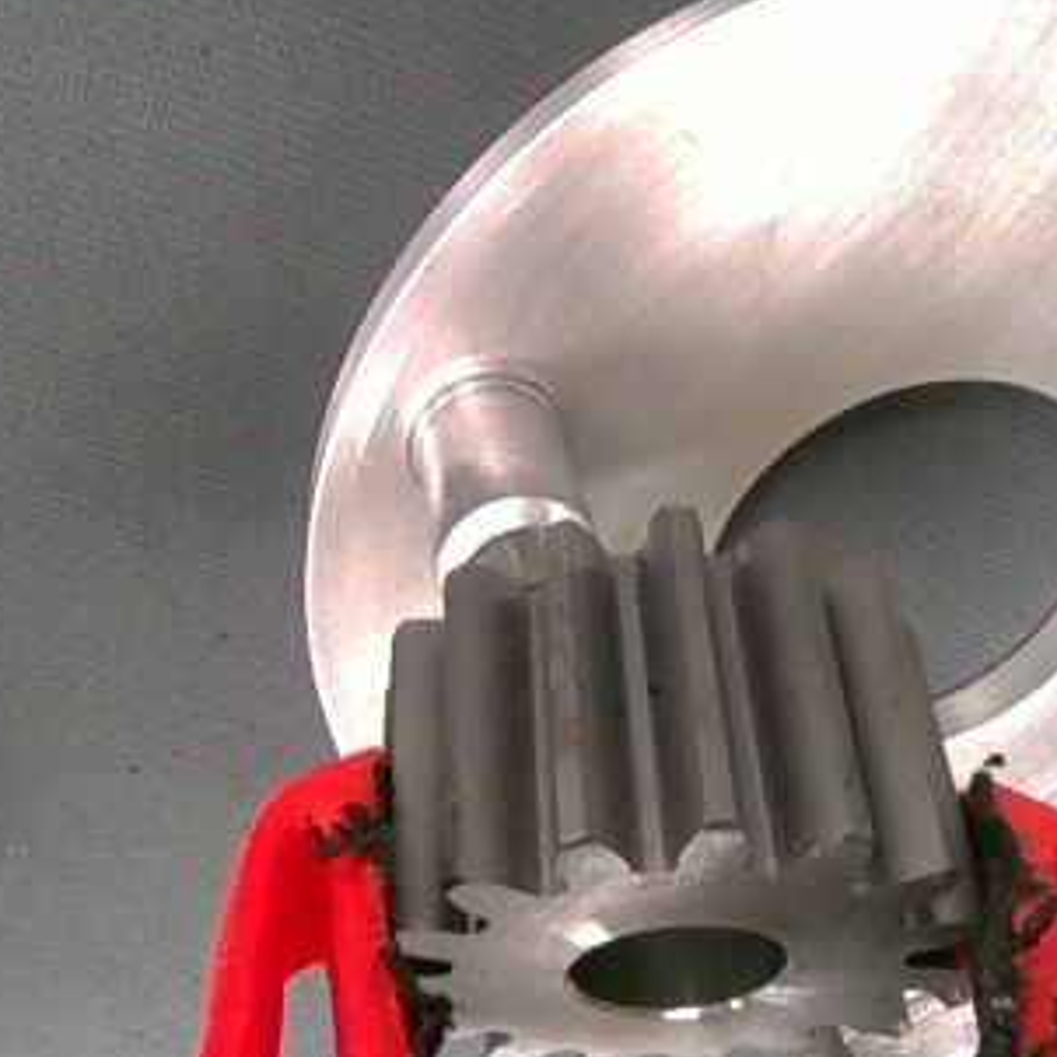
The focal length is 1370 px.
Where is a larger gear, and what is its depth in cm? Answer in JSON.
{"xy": [684, 841], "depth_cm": 7.9}
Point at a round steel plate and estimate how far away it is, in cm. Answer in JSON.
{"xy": [869, 176], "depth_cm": 13.0}
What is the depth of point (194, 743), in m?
0.163
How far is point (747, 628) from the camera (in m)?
0.090
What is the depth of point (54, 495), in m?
0.143
